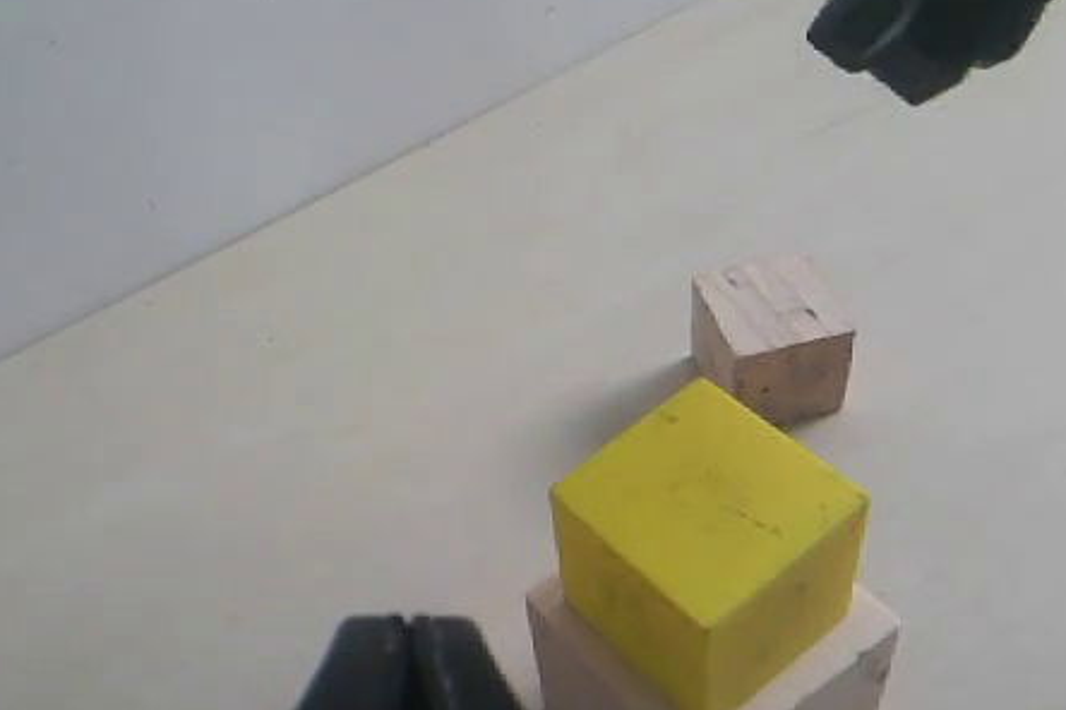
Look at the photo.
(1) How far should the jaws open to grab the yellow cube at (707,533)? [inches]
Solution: About 3.2 inches.
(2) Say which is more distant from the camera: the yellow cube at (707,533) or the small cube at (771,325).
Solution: The small cube.
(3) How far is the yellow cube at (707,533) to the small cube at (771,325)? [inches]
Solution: About 7.4 inches.
